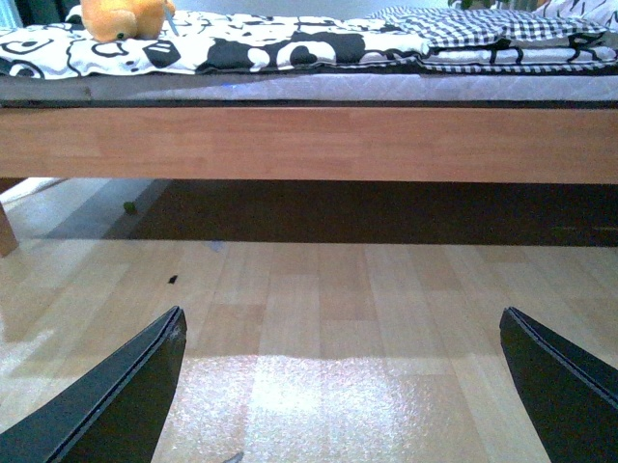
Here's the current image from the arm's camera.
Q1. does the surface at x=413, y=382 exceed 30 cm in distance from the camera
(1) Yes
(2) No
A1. (1)

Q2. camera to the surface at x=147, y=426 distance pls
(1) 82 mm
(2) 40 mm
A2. (1)

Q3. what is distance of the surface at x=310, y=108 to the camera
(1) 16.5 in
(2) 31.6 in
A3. (2)

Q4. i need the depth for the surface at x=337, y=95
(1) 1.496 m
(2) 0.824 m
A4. (2)

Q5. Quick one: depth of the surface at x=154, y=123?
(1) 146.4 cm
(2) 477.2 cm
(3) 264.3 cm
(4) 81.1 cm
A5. (4)

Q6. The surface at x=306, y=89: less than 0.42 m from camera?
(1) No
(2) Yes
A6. (1)

